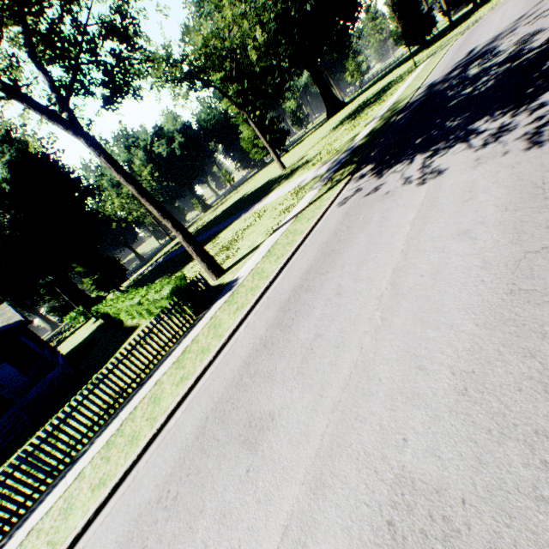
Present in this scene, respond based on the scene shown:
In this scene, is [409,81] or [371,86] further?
[371,86]

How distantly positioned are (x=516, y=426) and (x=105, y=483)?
301 inches

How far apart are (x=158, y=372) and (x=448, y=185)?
10249mm

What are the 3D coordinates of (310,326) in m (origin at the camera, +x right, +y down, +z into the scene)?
(0.81, 1.15, 6.07)

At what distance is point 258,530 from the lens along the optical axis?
3438 mm

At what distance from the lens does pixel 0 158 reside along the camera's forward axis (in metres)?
23.2

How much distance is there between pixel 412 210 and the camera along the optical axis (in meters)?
7.27

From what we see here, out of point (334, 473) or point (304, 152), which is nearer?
point (334, 473)

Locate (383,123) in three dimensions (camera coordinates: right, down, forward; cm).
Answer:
(743, -1028, 1864)

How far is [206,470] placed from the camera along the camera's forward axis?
4719 mm

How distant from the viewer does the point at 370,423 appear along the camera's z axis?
11.9 ft

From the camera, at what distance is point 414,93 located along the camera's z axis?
20562 mm

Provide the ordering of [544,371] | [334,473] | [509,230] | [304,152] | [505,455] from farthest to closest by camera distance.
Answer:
[304,152] > [509,230] > [334,473] > [544,371] > [505,455]

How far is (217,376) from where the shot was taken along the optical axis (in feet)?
22.6

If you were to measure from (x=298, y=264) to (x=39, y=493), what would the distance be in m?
9.89

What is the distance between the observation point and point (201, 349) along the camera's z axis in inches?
332

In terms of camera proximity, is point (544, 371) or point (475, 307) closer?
point (544, 371)

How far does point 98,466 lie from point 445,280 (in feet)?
29.3

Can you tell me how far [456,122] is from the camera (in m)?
10.4

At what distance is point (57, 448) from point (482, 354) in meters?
10.8

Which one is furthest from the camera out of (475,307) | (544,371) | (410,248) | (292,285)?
(292,285)

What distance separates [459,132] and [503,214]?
243 inches

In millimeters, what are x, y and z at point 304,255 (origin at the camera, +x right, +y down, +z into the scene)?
(1052, -667, 9484)
